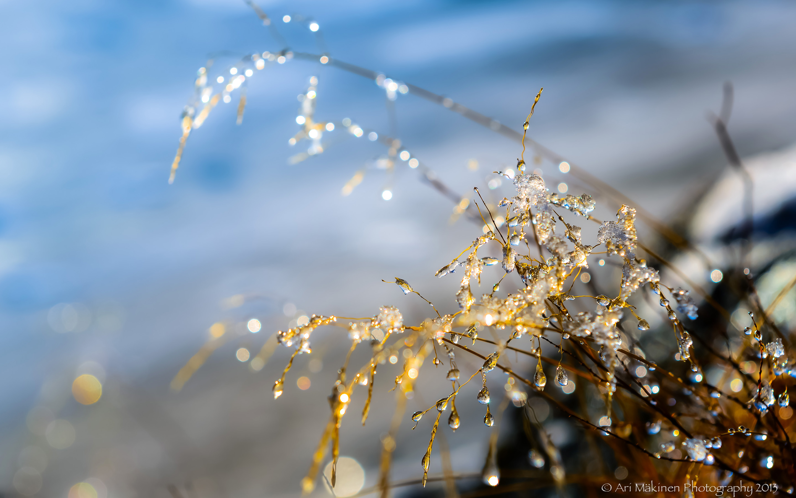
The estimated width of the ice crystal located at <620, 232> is 1 centimetre.
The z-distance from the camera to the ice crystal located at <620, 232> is 12 centimetres.
